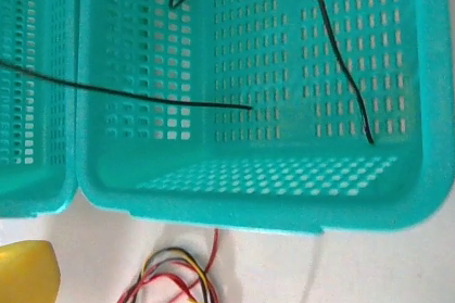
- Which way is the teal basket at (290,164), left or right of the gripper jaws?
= right
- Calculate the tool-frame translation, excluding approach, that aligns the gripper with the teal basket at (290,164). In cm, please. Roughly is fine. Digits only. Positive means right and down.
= [2, 9]
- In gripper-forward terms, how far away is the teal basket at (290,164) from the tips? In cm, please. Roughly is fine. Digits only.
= 18
